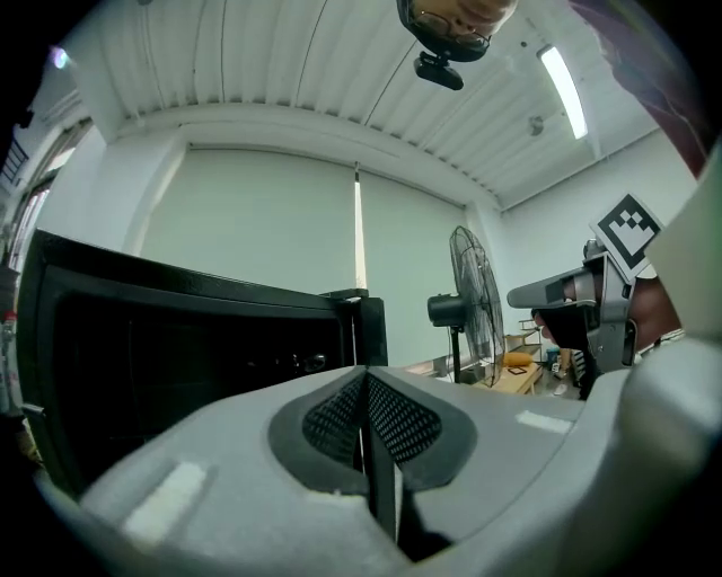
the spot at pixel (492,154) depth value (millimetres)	1558
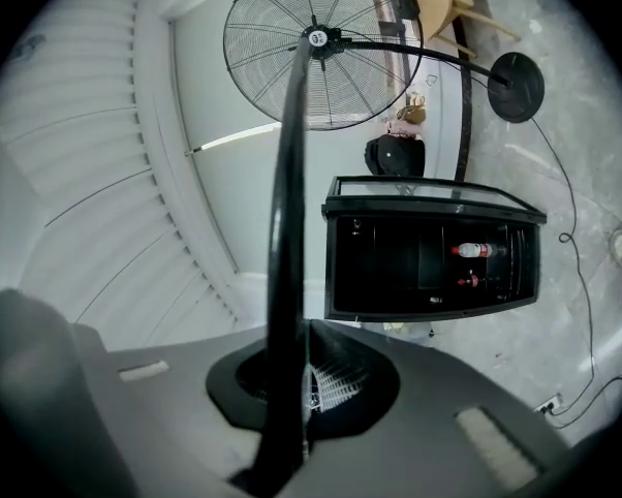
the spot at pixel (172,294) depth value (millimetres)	1470
